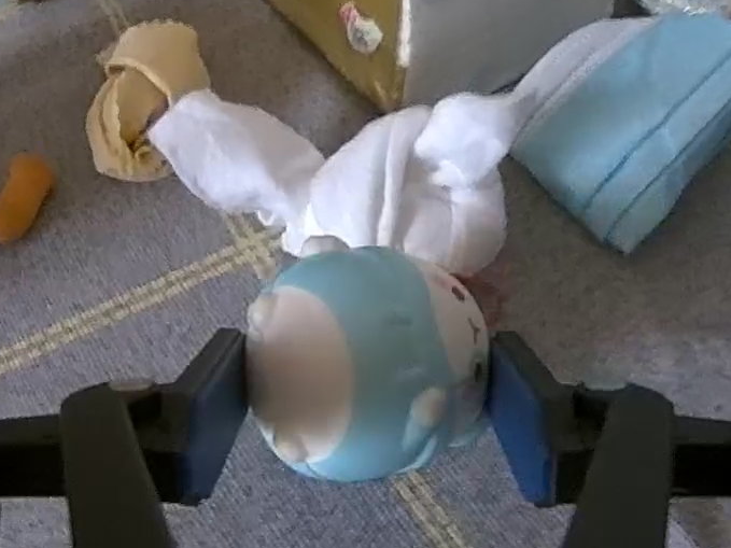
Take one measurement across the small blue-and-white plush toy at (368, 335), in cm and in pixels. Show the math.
True size ≈ 4.1 cm
Endpoints: (368, 247), (368, 480)
Size in pixels = 480 − 247 = 233 px
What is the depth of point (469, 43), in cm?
24.0
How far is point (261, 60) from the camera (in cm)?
27.4
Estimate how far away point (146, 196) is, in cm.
23.3
